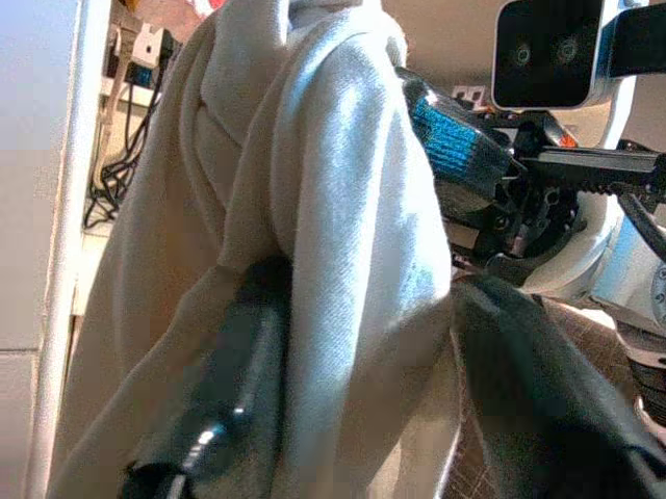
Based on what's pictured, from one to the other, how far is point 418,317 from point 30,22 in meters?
0.201

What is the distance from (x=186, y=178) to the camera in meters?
0.099

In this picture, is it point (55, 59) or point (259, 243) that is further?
point (55, 59)

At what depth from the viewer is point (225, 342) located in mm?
66

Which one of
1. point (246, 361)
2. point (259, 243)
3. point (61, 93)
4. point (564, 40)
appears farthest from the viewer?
point (61, 93)

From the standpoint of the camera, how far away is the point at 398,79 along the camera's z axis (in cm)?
8.3

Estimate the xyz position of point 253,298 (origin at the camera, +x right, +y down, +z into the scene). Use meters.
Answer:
(-0.015, 0.009, 0.078)

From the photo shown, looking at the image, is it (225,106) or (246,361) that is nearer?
(246,361)

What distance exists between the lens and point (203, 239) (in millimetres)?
104

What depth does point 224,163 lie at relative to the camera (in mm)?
90

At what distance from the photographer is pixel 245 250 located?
0.285 feet

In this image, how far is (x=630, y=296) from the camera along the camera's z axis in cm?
19.1

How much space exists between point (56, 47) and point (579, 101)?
209 mm

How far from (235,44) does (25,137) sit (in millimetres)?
153

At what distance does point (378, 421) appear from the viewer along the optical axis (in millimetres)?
83

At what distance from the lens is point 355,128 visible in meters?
0.069

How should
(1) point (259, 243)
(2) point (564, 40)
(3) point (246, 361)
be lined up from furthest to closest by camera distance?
(2) point (564, 40), (1) point (259, 243), (3) point (246, 361)

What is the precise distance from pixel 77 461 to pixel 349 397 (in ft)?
0.210

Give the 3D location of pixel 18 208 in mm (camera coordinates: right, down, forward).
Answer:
(-148, -19, 195)

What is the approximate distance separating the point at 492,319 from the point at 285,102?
5.4 centimetres

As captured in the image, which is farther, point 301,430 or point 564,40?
point 564,40

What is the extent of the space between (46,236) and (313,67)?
19.4cm

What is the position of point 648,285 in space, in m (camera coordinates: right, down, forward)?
(0.139, 0.016, 0.188)
